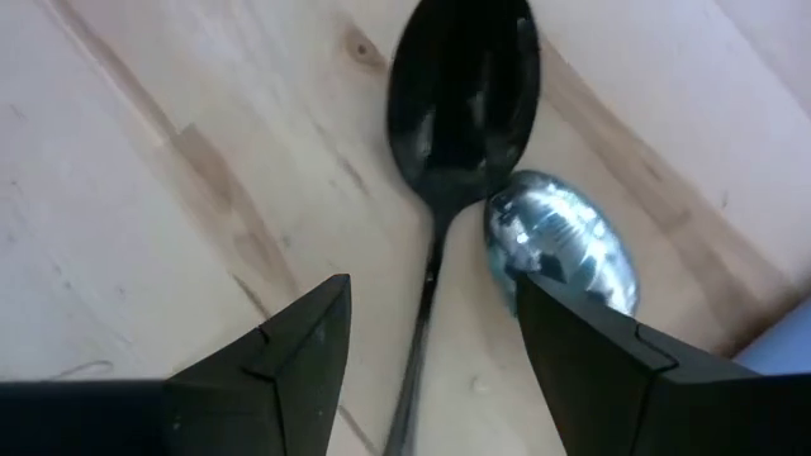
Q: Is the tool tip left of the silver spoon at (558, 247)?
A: yes
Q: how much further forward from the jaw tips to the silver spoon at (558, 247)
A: around 1.0 inches
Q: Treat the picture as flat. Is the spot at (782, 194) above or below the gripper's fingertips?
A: above
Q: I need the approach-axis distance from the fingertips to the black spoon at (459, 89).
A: around 1.4 inches
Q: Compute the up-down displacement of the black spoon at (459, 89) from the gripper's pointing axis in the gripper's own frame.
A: up by 2.0 inches
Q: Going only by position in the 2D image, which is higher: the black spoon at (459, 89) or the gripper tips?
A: the black spoon at (459, 89)
